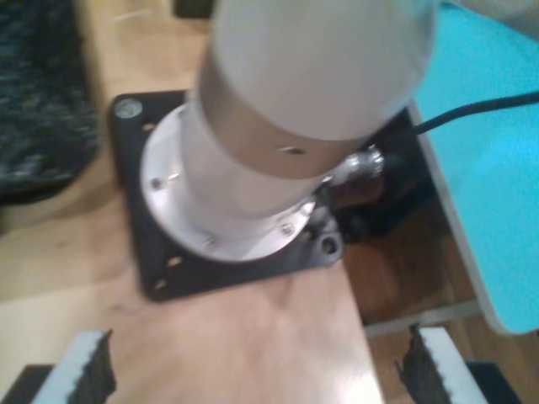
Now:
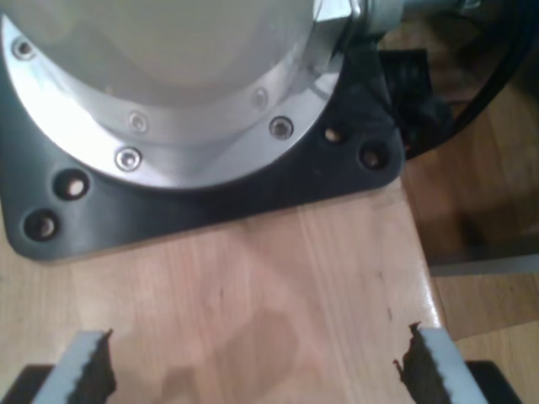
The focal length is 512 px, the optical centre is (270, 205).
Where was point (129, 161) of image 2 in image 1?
[211, 246]
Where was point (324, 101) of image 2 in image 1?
[307, 216]
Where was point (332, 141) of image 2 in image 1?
[308, 238]
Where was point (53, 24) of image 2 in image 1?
moved
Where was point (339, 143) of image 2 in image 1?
[312, 239]
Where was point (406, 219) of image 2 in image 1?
[345, 281]
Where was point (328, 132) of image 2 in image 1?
[307, 232]
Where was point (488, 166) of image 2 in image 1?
[363, 261]
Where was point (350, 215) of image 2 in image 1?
[317, 279]
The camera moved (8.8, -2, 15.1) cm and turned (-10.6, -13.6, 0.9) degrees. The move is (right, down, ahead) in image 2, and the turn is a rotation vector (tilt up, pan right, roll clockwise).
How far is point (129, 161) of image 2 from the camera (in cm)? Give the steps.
Same point in image 1: (211, 246)
Lens distortion: small
Without the rotation = (211, 246) rotated by (10.6, 13.6, -0.9) degrees = (333, 150)
Disparity in x = 333 - 129 = 204 px
Pixels from centre = 333 - 270 = 63 px
Depth = (focal length · move right - pixels from centre · move ahead) / disparity = (512 · 8.8 - 63 · 15.1) / 204 = (4505.6 - 951.3) / 204 = 3554.3 / 204 = 17.4 cm
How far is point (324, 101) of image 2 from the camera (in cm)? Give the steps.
Same point in image 1: (307, 216)
Lens distortion: small
Without the rotation = (307, 216) rotated by (10.6, 13.6, -0.9) degrees = (435, 117)
Disparity in x = 435 - 324 = 111 px
Pixels from centre = 435 - 270 = 165 px
Depth = (focal length · move right - pixels from centre · move ahead) / disparity = (512 · 8.8 - 165 · 15.1) / 111 = (4505.6 - 2491.5) / 111 = 2014.1 / 111 = 18.1 cm
